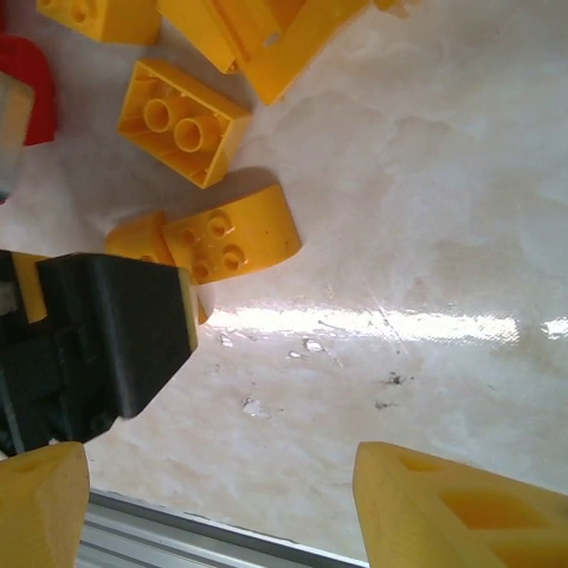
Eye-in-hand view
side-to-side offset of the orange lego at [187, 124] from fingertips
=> Close to 12 mm left.
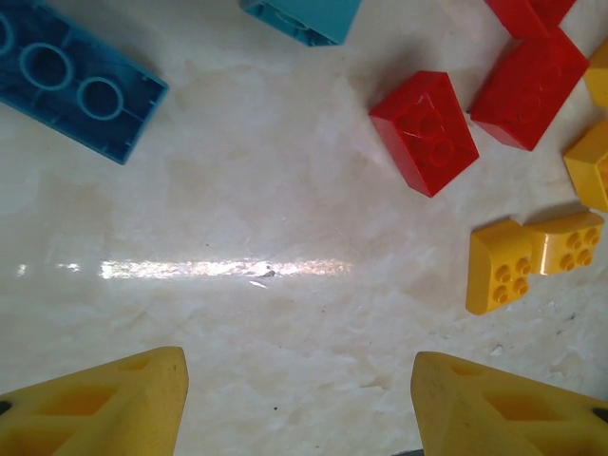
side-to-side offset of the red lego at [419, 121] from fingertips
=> Close to 52 mm right.
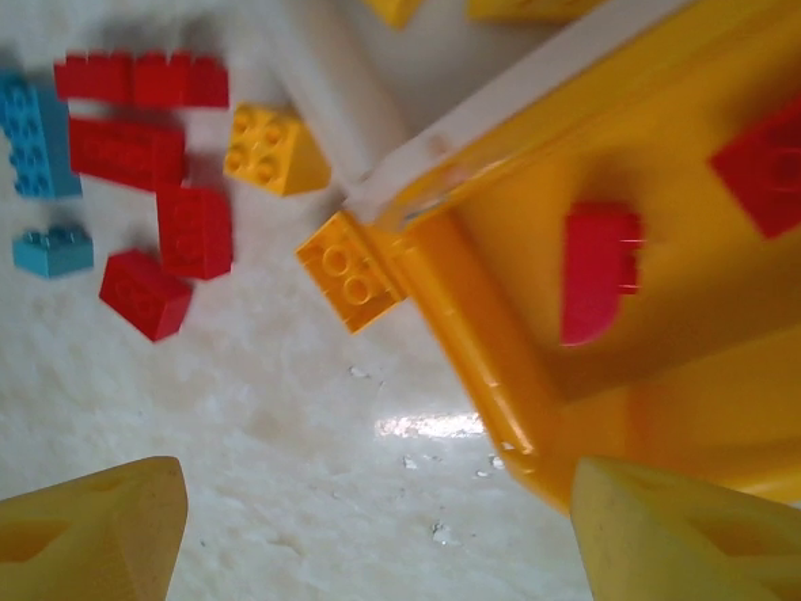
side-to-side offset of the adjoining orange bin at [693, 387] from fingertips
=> Close to 115 mm right.
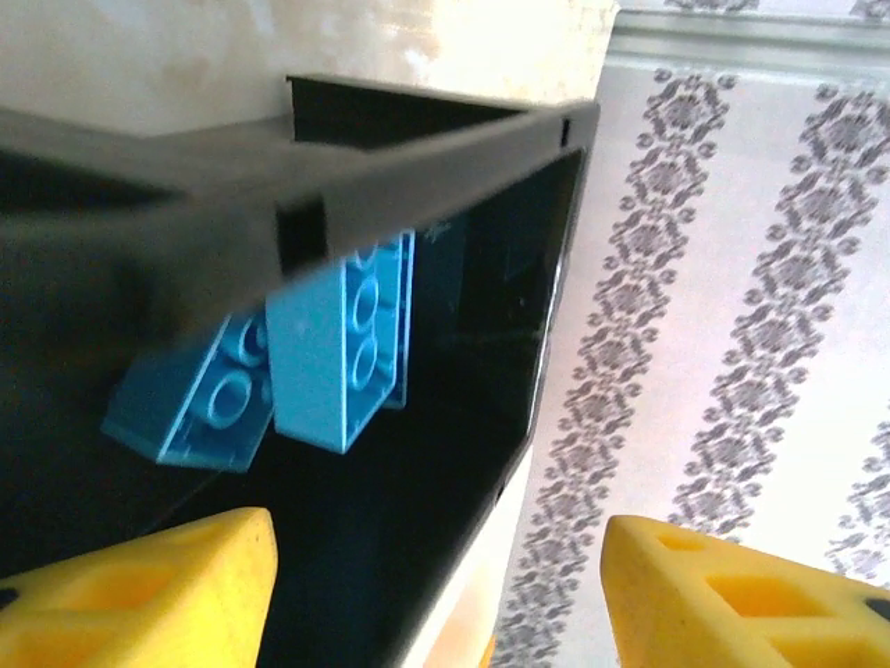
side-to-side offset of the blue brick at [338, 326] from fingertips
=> Close to 22 mm left.
